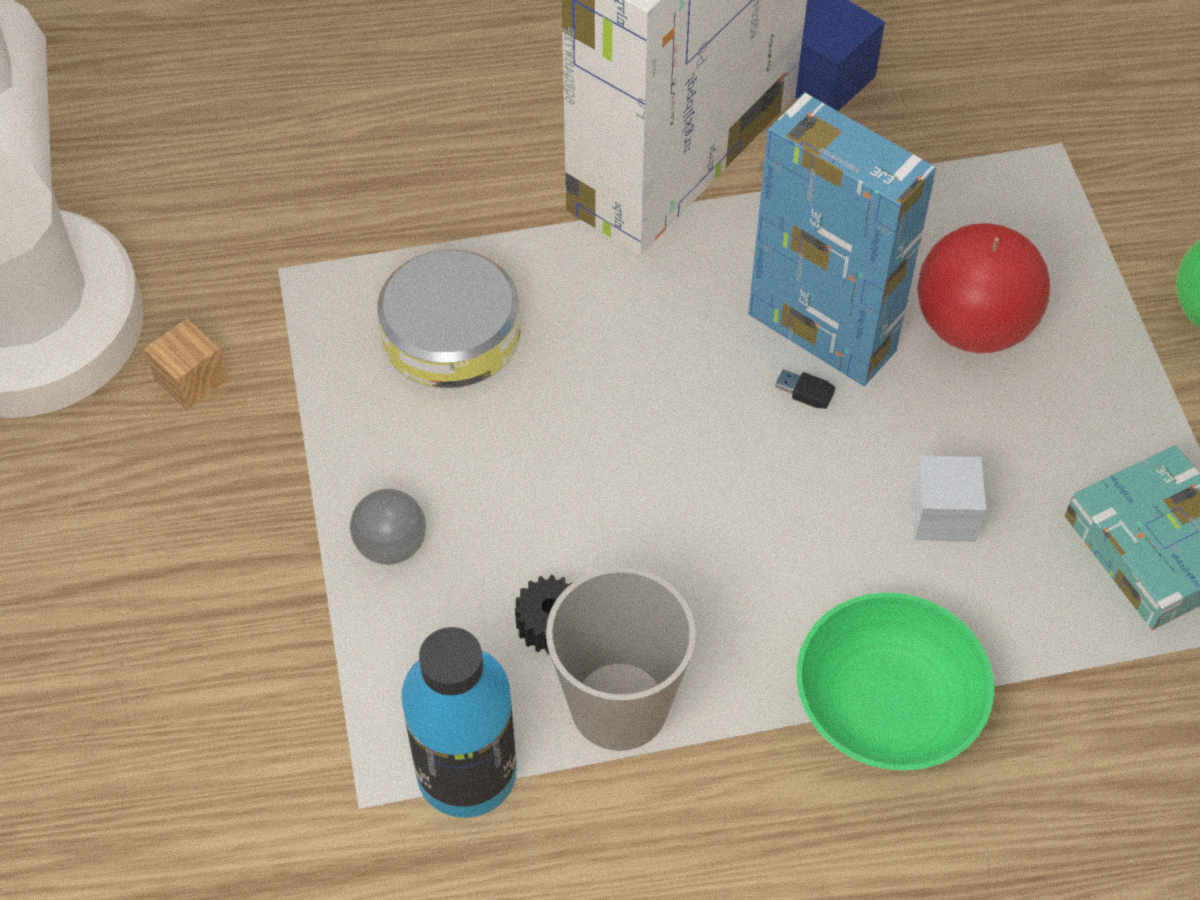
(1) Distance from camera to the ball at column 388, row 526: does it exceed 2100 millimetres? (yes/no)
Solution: No
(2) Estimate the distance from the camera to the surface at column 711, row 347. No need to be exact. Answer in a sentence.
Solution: Relative to the camera, the surface at column 711, row 347 sits at a depth of 1183 millimetres.
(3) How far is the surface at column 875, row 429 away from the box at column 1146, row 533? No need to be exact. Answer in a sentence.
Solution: The segment joining the surface at column 875, row 429 and the box at column 1146, row 533 has a length of 168 millimetres.
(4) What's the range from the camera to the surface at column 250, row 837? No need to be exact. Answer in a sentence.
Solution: The estimated depth of the surface at column 250, row 837 from the camera is 1010 millimetres.
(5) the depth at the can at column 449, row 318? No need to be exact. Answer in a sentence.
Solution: The distance from the camera to the can at column 449, row 318 is 1151 millimetres.
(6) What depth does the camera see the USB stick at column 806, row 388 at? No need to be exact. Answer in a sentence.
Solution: Relative to the camera, the USB stick at column 806, row 388 sits at a depth of 1155 millimetres.
